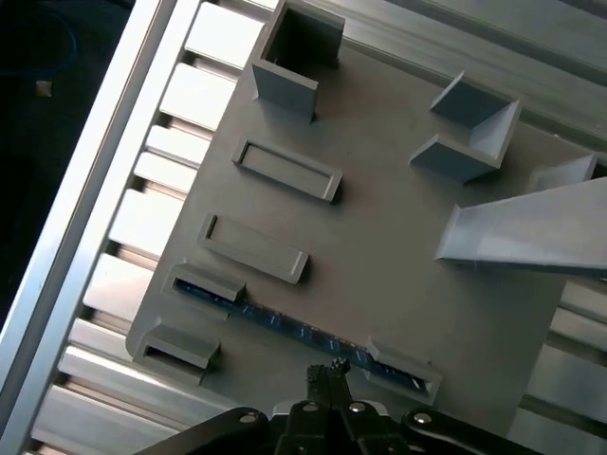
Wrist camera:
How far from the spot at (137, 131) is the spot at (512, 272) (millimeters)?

Around 230 millimeters, point to point.

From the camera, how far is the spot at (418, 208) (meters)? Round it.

Approximately 0.21 meters.

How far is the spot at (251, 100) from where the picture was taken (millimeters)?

The camera is 212 millimeters from the spot at (251, 100).

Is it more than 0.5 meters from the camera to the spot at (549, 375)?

no

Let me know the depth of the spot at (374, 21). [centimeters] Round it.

Approximately 22 centimeters.

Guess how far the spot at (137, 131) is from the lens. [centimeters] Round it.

Around 22 centimeters.

